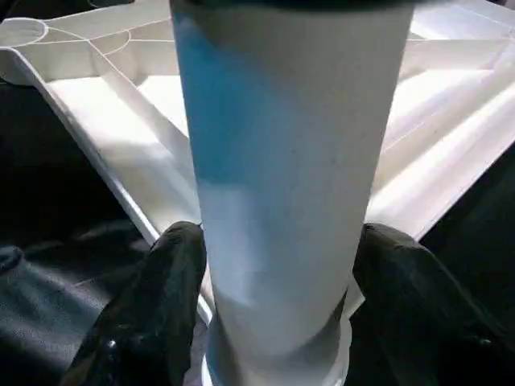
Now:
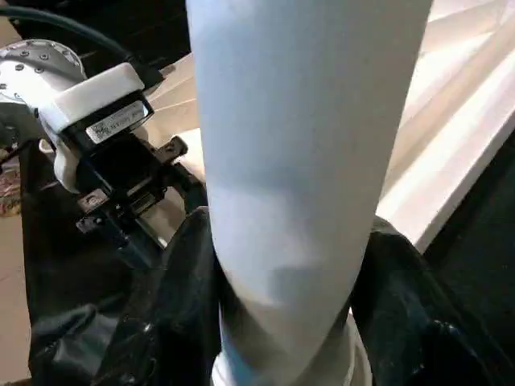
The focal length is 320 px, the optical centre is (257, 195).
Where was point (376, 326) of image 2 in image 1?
on the gripper
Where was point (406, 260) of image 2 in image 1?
on the gripper
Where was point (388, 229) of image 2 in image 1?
on the gripper
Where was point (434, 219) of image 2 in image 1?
[434, 225]
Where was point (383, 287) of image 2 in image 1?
on the gripper
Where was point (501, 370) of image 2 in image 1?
on the gripper
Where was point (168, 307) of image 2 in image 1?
on the gripper
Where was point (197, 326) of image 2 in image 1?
on the gripper
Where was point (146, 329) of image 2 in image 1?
on the gripper
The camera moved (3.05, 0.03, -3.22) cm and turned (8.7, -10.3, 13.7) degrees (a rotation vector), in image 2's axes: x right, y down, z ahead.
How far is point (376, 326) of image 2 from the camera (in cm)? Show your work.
In image 1: it moves with the camera, so can't triangulate
Depth by eye ≈ 7.1 cm
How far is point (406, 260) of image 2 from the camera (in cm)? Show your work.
In image 1: it moves with the camera, so can't triangulate
Depth by eye ≈ 6.9 cm
